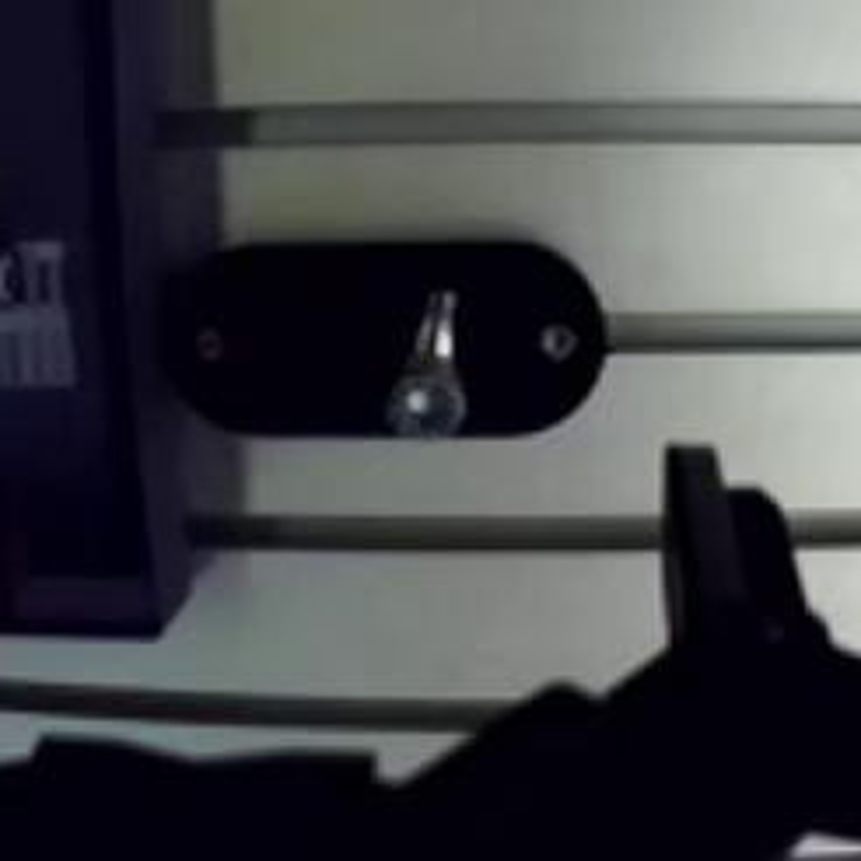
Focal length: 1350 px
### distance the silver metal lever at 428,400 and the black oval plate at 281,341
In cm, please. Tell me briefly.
5.5 centimetres or so.

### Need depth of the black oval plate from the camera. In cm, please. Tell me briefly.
Estimated at 30.8 centimetres.

